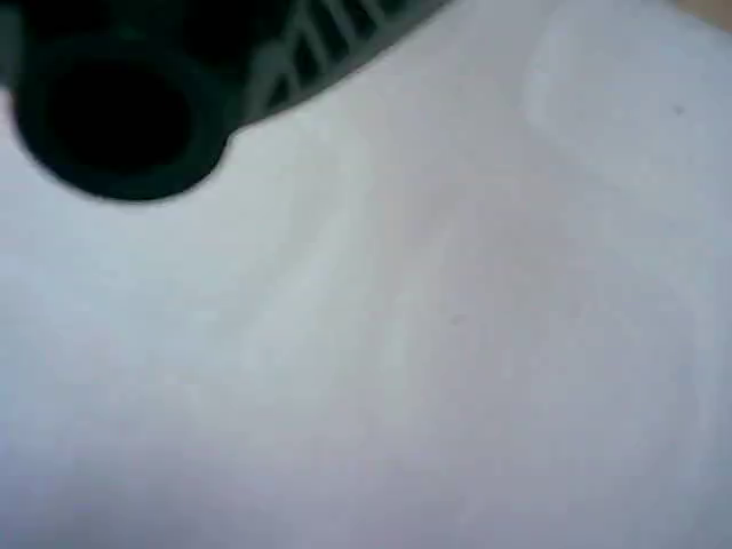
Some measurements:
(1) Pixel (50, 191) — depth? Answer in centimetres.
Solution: 18.4 cm
